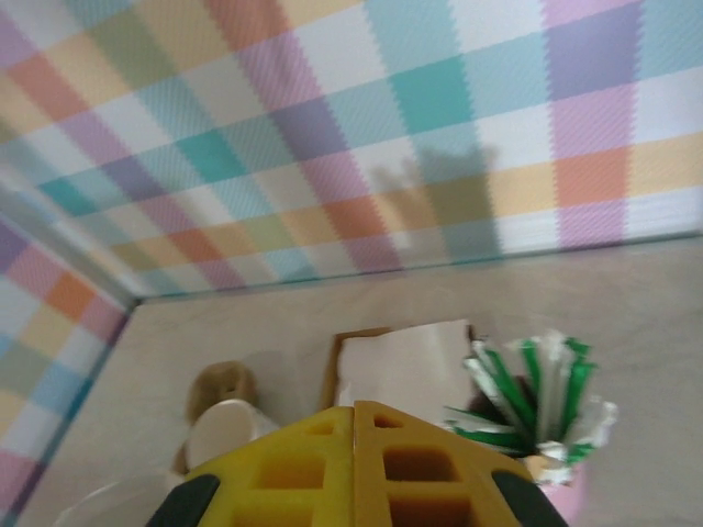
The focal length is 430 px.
1. The surface at column 535, row 24 and the surface at column 62, row 31: which of them is farther from the lens?
the surface at column 62, row 31
2. Which is farther from the spot the photo was taken from, the surface at column 55, row 393 or the surface at column 551, row 406?
the surface at column 55, row 393
3. Give the 3D distance separating the surface at column 35, row 479 and the surface at column 62, row 31.
0.813 m
4. Does the gap between the lens and the surface at column 642, row 176 exceed 1 m? Write 1 for yes and 0 for no.
0
5. Which is the closer of the two, the surface at column 603, row 422 or the surface at column 35, row 479?
the surface at column 603, row 422
6. Judging from the image, how far is the surface at column 642, row 176 from the surface at column 535, row 24?
0.263 m
7. how far the surface at column 603, row 422 from the surface at column 55, row 393
0.992 m
